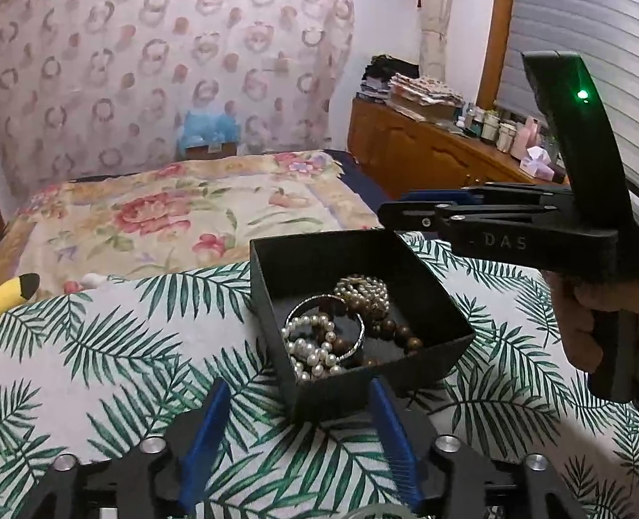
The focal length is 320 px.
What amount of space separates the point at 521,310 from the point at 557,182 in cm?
132.6

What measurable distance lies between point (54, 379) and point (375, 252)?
29.5 centimetres

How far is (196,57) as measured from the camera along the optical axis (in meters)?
1.50

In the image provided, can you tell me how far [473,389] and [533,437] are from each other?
72mm

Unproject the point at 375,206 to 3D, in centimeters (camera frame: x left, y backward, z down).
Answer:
(-20.0, -111.5, -19.2)

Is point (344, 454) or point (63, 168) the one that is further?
point (63, 168)

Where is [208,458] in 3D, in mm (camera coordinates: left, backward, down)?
(33, -75, 58)

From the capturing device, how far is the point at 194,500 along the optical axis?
0.189 feet

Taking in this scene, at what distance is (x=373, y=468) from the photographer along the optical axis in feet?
0.54

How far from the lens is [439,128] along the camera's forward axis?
1497mm

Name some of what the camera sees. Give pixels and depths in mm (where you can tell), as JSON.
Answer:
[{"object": "silver bangle", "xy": [302, 306]}, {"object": "palm-leaf cloth", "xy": [106, 361], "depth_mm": 194}, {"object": "open black box", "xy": [426, 309], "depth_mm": 242}]

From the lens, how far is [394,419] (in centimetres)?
8.7

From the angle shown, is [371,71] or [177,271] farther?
[371,71]

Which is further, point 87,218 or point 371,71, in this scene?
point 371,71

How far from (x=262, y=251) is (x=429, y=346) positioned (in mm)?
153

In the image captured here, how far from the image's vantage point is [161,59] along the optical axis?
1408 millimetres

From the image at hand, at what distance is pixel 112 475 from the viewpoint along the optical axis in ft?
0.17

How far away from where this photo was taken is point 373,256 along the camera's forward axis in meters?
0.29
